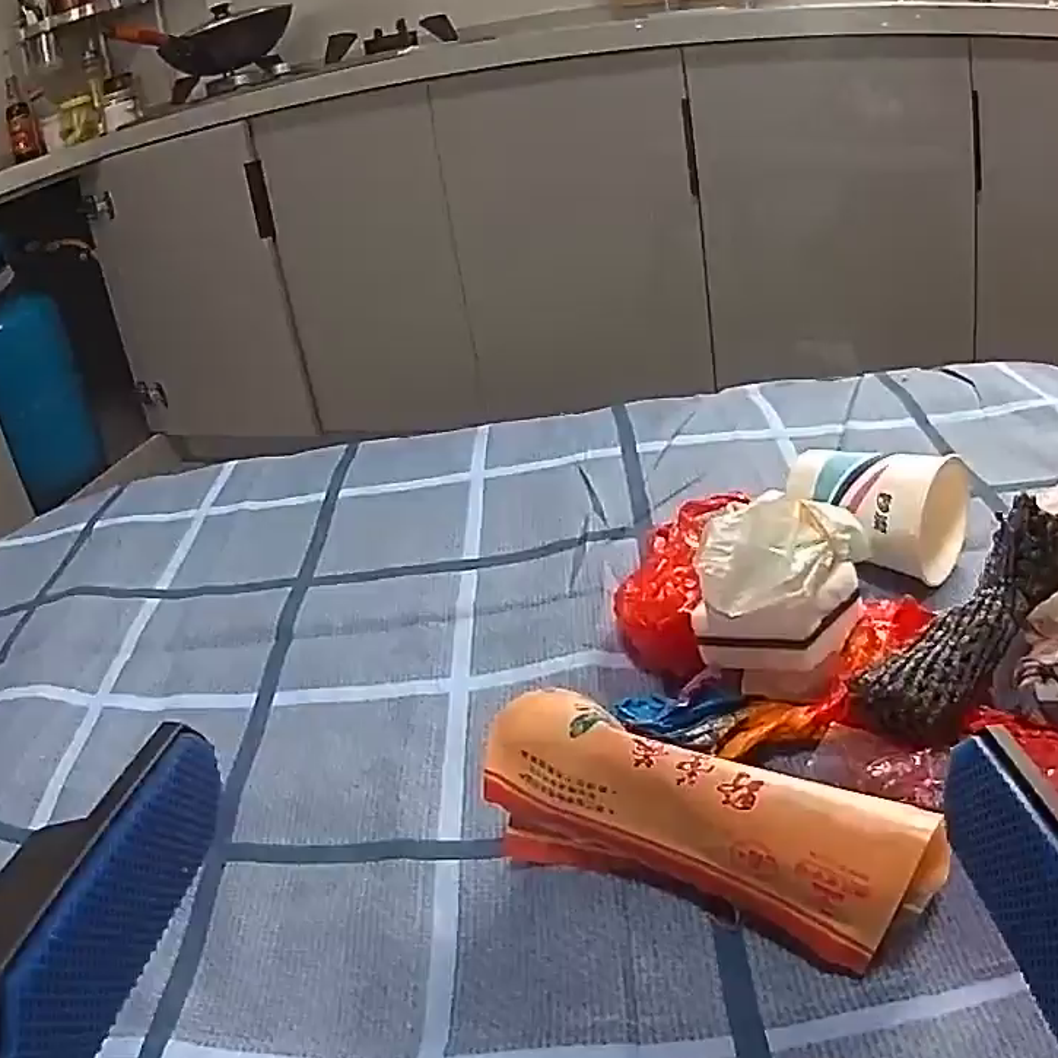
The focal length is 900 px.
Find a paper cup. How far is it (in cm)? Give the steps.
Pixel: (912, 508)
Edge pixels: (875, 563), (880, 456)
Size in the image = sqrt((880 - 875)^2 + (563 - 456)^2) = 107 px
Real size: about 5.4 cm
Depth = focal length * real size / size in the image = 900 * 5.4 / 107 = 45.4 cm
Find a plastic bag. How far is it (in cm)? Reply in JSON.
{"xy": [653, 601], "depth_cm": 41.1}
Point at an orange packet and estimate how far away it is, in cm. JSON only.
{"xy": [823, 864], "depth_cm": 25.1}
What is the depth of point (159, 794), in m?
0.092
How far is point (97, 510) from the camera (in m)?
0.660
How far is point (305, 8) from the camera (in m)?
1.911
